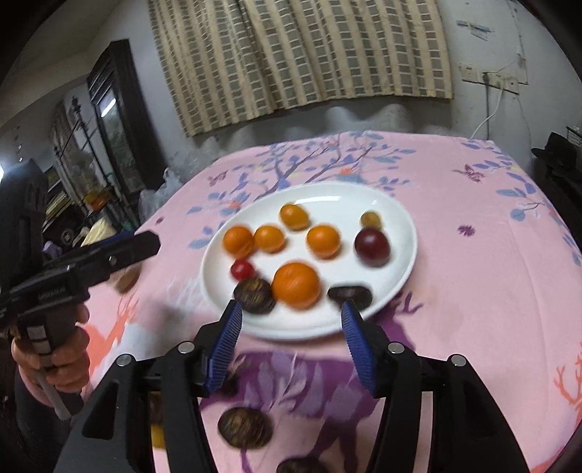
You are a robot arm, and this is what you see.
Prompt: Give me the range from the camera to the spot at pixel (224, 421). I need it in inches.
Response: about 5.2in

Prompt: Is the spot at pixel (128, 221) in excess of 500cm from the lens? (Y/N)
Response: N

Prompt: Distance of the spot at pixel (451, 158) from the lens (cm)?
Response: about 37.0cm

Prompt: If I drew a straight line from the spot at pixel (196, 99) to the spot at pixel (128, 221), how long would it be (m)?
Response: about 1.561m

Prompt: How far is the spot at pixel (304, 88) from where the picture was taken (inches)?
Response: about 29.7in

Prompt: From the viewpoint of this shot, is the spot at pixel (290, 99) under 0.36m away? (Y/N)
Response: N

